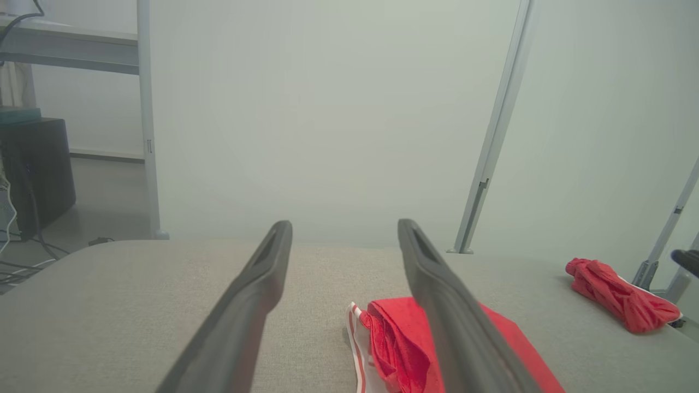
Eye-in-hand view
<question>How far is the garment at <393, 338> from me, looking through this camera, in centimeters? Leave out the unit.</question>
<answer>25.7</answer>
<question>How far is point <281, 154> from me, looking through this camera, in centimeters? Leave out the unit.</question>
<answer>76.8</answer>
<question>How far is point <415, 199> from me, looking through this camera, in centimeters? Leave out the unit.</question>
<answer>88.0</answer>
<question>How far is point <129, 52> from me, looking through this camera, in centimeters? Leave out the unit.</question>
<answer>67.6</answer>
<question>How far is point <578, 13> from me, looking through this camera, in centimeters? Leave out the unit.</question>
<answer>75.8</answer>
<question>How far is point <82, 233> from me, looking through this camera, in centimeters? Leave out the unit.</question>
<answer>123.8</answer>
